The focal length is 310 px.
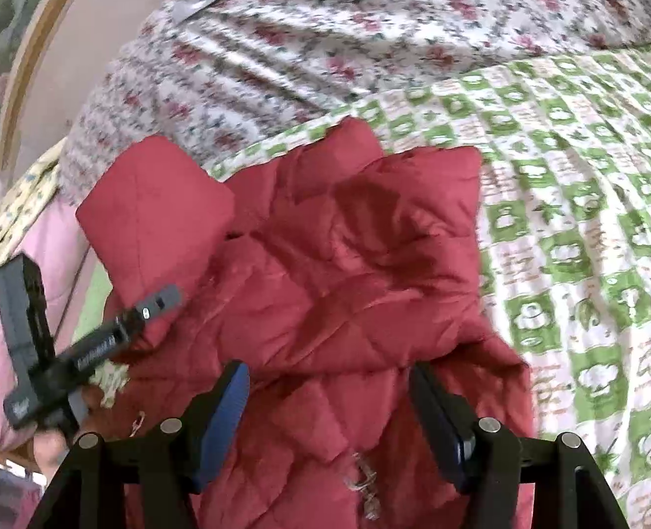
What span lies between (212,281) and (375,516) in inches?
9.92

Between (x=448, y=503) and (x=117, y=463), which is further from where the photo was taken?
(x=448, y=503)

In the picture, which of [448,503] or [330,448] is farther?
[330,448]

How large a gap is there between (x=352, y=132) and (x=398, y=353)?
0.270 m

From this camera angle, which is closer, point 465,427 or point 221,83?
point 465,427

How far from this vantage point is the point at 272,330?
23.1 cm

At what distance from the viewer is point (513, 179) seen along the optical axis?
0.793 feet

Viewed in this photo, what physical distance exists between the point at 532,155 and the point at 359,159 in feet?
0.632

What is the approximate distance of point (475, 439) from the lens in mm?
64

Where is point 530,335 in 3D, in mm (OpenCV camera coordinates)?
(135, 44, 164)

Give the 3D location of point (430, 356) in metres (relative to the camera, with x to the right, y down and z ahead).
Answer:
(0.061, 0.053, 0.163)

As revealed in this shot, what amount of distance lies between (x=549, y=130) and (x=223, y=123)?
480 mm

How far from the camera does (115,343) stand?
0.155 metres

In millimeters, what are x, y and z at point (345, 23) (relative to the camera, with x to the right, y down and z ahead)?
(28, -342, 329)

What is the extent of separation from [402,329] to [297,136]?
38.0 cm

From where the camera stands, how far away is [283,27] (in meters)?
0.341

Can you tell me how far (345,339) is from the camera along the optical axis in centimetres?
18.7

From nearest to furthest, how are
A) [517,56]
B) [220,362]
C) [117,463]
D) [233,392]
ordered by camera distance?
[117,463], [233,392], [220,362], [517,56]

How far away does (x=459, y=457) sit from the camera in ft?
0.198

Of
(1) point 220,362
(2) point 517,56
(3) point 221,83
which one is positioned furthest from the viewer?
(3) point 221,83

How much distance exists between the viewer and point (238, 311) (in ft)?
0.844

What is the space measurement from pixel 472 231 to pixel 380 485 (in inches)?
7.03

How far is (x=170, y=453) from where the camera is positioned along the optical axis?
5.8 cm
